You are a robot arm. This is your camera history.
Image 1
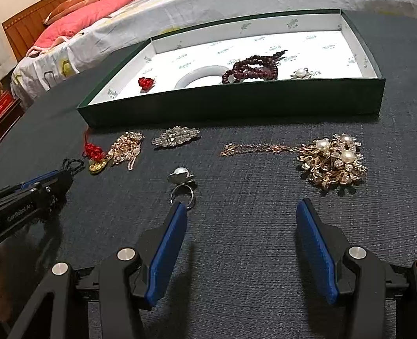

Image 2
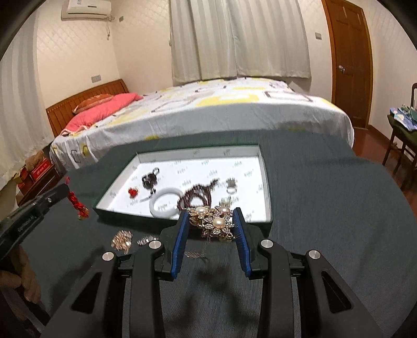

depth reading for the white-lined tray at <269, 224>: 0.183 metres
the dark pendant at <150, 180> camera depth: 0.340 metres
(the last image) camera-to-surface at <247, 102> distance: 0.524 metres
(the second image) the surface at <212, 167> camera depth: 0.353 metres
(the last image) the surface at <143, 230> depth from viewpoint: 0.240 metres
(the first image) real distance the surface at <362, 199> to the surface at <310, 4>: 0.507 metres
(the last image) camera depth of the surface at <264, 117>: 0.520 metres
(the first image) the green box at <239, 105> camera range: 0.194 metres
